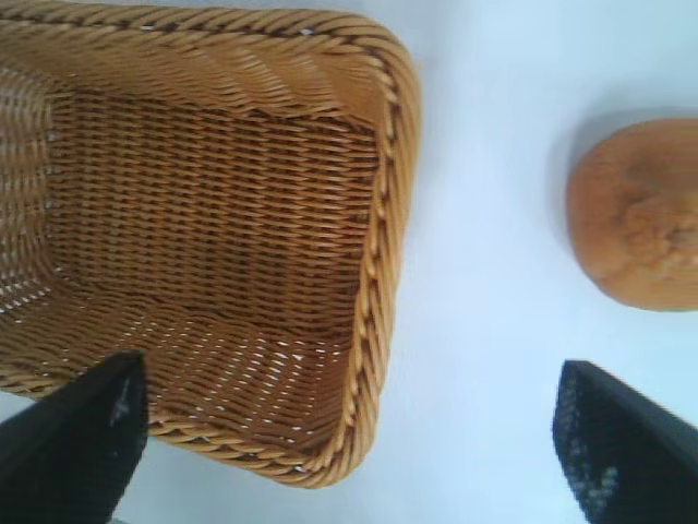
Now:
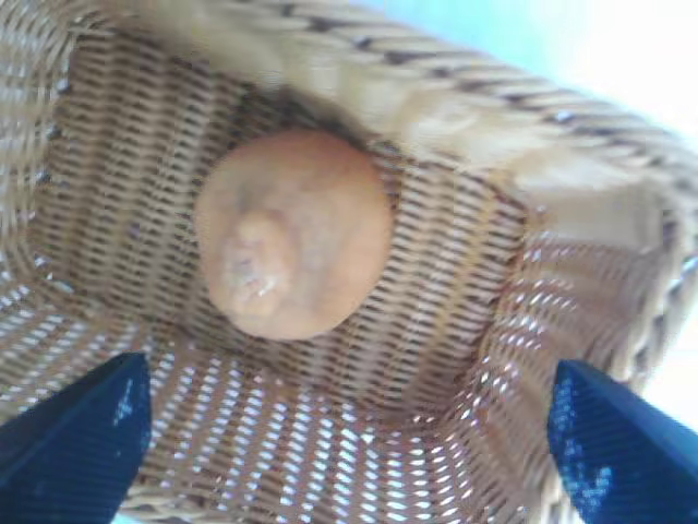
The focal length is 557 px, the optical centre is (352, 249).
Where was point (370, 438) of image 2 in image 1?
[300, 356]
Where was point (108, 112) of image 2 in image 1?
[77, 147]
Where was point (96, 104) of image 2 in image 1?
[69, 144]
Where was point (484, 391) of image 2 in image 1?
hidden
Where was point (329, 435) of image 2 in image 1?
[264, 355]
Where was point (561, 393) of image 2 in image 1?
on the gripper
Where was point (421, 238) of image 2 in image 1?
[302, 180]
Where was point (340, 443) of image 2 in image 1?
[272, 360]
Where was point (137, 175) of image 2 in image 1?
[103, 187]
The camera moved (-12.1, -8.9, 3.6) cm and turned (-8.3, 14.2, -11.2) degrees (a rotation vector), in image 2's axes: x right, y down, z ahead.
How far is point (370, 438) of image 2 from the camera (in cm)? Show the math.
In image 1: (300, 356)
Lens distortion: small
Without the rotation = (300, 356) rotated by (8.3, -14.2, 11.2) degrees = (144, 251)
Parallax in x = 144 - 370 = -226 px
Pixels from centre = 144 - 352 = -208 px
Depth = (focal length · move right - pixels from centre · move ahead) / parallax = (557 · (-12.1) - (-208) · 3.6) / (-226) = (-6739.7 - (-748.8)) / (-226) = -5990.9 / (-226) = 26.5 cm
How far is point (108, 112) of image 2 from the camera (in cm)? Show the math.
In image 1: (77, 147)
Lens distortion: small
Without the rotation = (77, 147) rotated by (8.3, -14.2, 11.2) degrees = (-101, -46)
Parallax in x = -101 - 108 = -209 px
Pixels from centre = -101 - 352 = -453 px
Depth = (focal length · move right - pixels from centre · move ahead) / parallax = (557 · (-12.1) - (-453) · 3.6) / (-209) = (-6739.7 - (-1630.8)) / (-209) = -5108.9 / (-209) = 24.4 cm
